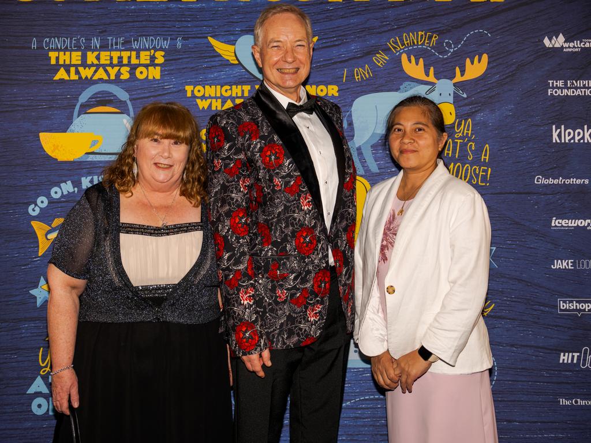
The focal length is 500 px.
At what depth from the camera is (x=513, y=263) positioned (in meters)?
2.81

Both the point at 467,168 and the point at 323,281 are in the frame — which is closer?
the point at 323,281

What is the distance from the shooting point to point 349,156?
2.12 metres

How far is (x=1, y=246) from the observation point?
8.86ft

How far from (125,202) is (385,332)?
1187 millimetres

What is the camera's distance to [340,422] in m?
2.82

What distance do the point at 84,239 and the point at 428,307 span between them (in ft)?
4.45

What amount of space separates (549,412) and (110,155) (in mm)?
2871

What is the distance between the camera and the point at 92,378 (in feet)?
6.29

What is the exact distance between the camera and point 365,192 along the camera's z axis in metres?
2.80

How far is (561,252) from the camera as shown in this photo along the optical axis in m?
2.82

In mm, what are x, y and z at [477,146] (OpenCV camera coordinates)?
(1017, -422, 2787)

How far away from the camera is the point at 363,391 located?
2830 millimetres

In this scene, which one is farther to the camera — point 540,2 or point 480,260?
point 540,2

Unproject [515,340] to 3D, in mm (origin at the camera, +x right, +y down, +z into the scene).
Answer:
(1250, 677, 2824)

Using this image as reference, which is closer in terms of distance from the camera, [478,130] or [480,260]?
[480,260]

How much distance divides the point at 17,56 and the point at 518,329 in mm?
3155

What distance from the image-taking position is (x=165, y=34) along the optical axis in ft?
8.90

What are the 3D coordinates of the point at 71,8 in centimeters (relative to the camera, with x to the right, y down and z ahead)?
(-121, -115, 268)

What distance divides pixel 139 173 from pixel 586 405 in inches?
108

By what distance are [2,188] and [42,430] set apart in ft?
4.42
